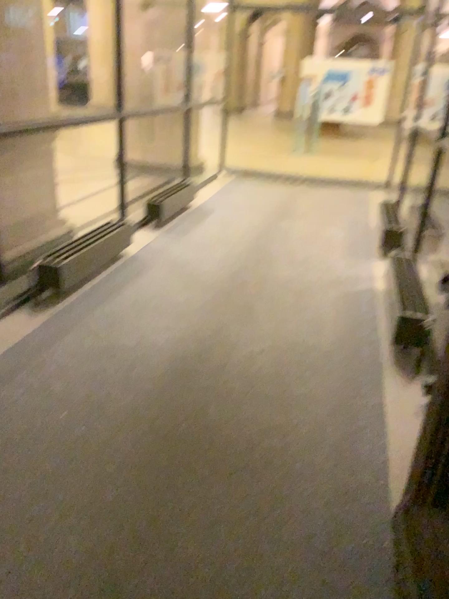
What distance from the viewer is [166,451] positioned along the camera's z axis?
220 cm

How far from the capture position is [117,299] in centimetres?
361

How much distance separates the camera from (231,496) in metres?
2.00

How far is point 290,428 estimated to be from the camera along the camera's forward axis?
94.6 inches

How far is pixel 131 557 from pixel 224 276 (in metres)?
2.69

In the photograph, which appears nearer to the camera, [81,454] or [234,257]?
[81,454]

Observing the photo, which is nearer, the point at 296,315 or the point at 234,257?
the point at 296,315

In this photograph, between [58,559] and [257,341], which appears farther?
[257,341]

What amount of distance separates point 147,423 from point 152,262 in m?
2.21

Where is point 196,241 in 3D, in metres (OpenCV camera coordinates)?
(-0.27, -0.52, 4.95)

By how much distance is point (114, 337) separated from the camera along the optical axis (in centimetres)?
311

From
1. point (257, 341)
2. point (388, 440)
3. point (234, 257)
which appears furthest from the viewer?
point (234, 257)

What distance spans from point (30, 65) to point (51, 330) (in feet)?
6.79

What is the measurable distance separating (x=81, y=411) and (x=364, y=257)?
129 inches

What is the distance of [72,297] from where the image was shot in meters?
3.58

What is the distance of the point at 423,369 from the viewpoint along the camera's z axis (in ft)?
9.56

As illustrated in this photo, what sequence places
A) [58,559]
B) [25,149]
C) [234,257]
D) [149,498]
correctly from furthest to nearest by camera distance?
[234,257], [25,149], [149,498], [58,559]

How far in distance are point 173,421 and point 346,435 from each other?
2.73 ft

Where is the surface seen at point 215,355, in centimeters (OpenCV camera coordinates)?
(-5, 38, 298)

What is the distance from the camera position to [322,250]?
4918 mm

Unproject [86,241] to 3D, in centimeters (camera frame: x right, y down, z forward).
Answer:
(-109, -41, 395)

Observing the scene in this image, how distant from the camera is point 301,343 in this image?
10.4 feet

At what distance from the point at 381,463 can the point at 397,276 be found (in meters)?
1.73
